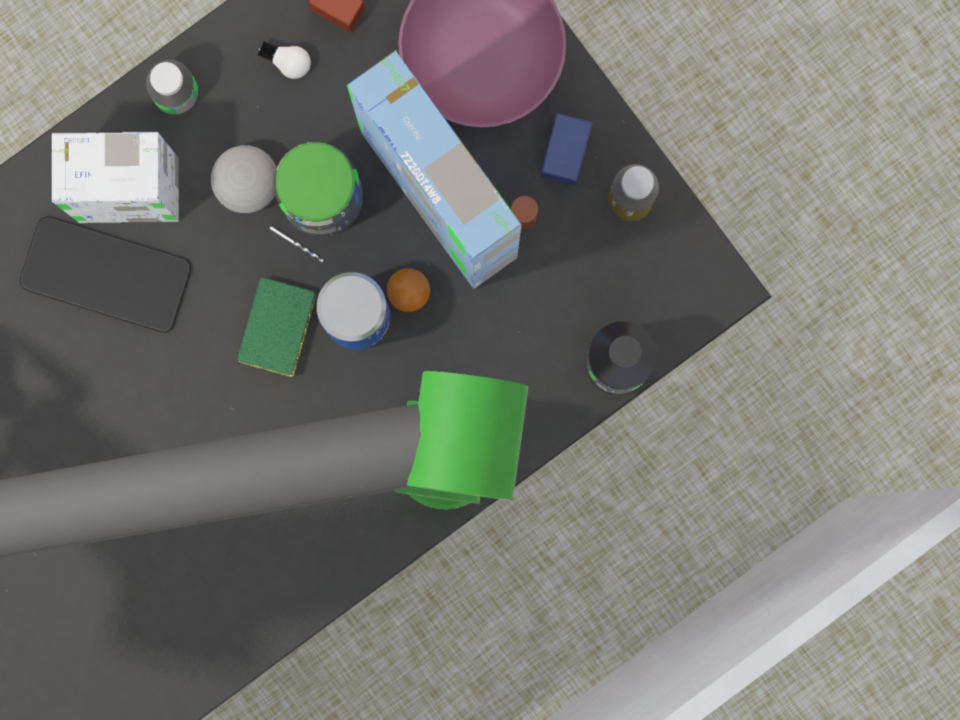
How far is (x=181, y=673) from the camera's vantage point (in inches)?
102.71

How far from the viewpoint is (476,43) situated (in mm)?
2646

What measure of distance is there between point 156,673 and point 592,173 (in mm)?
660

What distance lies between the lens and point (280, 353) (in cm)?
260.4

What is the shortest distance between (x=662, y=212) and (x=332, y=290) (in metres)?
0.357

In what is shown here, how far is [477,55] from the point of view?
264.6 cm

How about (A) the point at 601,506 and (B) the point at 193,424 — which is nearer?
(B) the point at 193,424

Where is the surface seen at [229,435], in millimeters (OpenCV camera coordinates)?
(-249, 75, 2625)

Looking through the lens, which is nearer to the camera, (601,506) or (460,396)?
(460,396)

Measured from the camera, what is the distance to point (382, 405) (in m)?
2.626

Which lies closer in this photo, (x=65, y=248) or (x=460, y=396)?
(x=460, y=396)

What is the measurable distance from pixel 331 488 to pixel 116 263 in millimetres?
702

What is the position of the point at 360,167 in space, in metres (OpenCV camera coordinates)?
(-0.120, -0.193, 2.642)

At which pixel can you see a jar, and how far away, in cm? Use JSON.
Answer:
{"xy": [318, 189], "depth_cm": 252.4}

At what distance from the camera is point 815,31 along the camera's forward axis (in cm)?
326.1

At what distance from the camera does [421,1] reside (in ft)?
8.611

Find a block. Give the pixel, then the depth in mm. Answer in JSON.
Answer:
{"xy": [339, 11], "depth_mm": 2612}

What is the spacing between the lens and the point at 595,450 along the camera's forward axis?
322.7 cm

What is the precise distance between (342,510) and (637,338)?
0.352 meters
